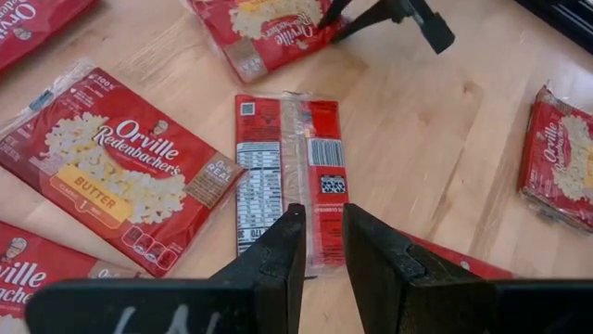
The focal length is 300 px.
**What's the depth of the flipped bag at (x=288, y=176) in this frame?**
0.259 metres

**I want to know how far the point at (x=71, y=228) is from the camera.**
0.220 metres

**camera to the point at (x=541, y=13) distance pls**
0.453 metres

